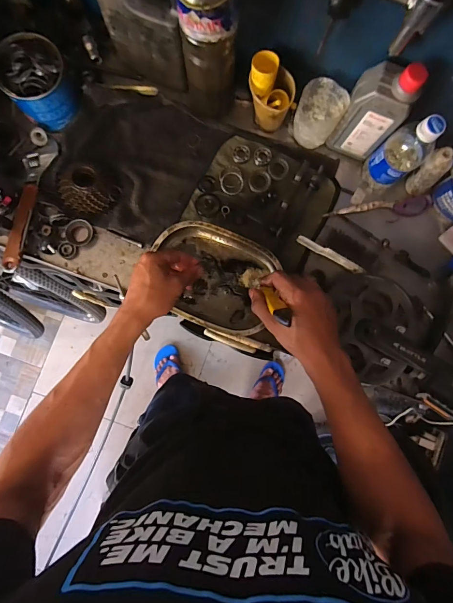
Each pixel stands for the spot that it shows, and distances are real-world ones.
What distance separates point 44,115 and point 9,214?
170mm

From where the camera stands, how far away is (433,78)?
0.492m

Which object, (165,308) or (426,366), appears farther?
(426,366)

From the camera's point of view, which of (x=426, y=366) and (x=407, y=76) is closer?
(x=407, y=76)

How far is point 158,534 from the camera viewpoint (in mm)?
237

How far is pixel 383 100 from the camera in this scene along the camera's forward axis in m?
0.473

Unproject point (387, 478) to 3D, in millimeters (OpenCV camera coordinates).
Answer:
(181, 199, 385)

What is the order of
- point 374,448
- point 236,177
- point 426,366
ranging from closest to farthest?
point 374,448 < point 426,366 < point 236,177

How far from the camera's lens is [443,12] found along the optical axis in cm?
38.8

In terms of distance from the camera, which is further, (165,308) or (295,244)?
(295,244)

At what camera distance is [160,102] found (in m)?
0.601

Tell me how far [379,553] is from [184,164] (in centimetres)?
62.1

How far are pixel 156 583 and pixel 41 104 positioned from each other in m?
0.625

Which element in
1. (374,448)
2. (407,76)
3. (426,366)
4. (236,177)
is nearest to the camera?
(374,448)

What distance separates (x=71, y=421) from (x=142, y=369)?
1.020 meters

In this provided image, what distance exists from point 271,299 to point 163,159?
0.328 metres

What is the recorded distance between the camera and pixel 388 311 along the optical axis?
55.4 centimetres

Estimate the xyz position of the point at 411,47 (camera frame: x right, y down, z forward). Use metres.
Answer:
(0.242, -0.333, 0.449)

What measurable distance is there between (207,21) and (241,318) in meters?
0.396

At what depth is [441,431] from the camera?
112.6 centimetres

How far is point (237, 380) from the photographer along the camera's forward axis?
1390 mm

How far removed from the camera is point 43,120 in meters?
0.562

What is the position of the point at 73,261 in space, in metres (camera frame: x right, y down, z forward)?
(-0.259, -0.067, 0.582)
